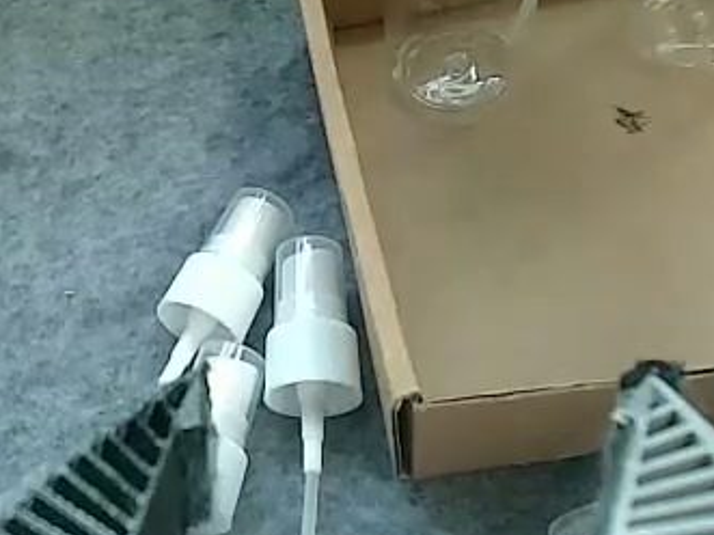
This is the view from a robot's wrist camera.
**From the viewpoint of this shot, is point [350, 231] under 110 mm away?**
Nope.

**Which is farther away in this picture, point [300, 326] or point [475, 141]?**
Probably point [475, 141].

**I need to know which of point [354, 357] and point [449, 413] is farther from the camera.**
point [354, 357]

**Depth of point [346, 35] from the viewer? A rough figure will do.**
Estimated at 303 mm.

**Need depth of point [546, 121] from the camera. A rough figure will do.**
Close to 280 mm.

